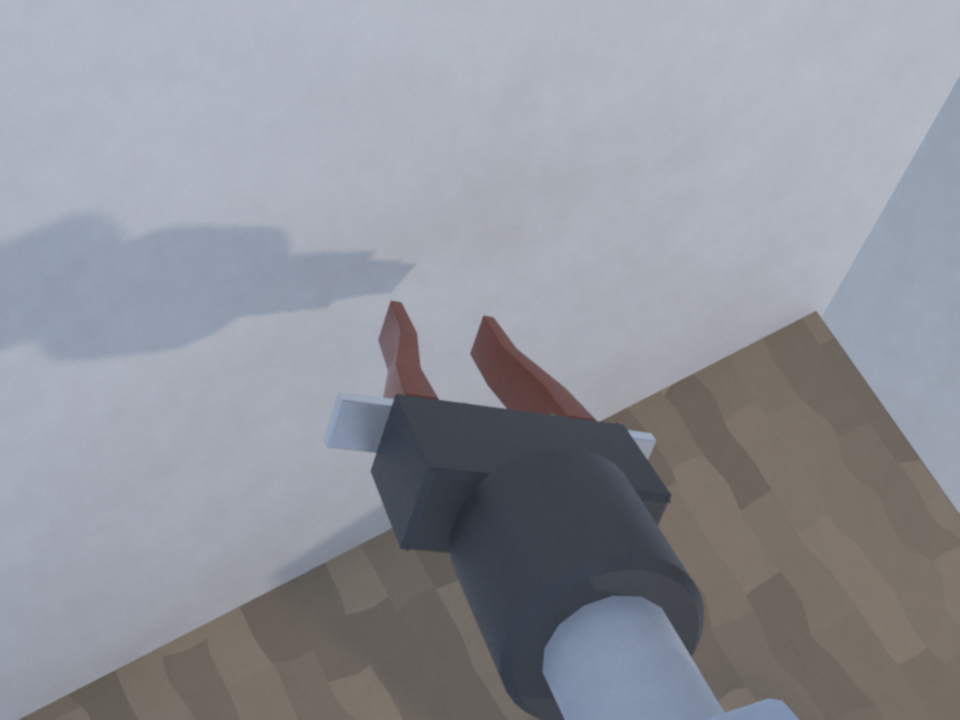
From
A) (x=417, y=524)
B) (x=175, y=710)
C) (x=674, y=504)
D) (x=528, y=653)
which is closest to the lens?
(x=528, y=653)

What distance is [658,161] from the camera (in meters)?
0.647

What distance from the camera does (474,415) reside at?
0.489 meters

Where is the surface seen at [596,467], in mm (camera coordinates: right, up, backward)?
(36, -34, -449)

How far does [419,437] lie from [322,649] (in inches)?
18.00

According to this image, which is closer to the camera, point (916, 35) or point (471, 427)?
point (471, 427)

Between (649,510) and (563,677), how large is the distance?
0.313 feet

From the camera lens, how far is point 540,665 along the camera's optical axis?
0.416 meters

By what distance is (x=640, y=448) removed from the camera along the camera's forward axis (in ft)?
1.741

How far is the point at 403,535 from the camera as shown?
46.1 centimetres

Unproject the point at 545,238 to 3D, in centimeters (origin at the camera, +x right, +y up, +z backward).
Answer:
(3.0, 5.5, -65.6)

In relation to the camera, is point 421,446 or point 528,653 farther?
point 421,446

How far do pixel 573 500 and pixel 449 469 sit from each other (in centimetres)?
4.5

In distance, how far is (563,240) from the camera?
2.191 ft

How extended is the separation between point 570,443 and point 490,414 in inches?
1.15

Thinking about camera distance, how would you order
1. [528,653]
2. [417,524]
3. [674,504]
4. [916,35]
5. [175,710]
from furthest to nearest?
[674,504]
[175,710]
[916,35]
[417,524]
[528,653]

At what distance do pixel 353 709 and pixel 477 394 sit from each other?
225 millimetres

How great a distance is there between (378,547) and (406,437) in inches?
17.95

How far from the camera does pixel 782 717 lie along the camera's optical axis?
1.173 feet

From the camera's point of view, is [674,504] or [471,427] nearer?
[471,427]

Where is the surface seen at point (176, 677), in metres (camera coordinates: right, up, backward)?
(-0.185, -0.194, -0.878)

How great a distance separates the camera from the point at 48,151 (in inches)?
16.58

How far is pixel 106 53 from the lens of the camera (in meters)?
0.398
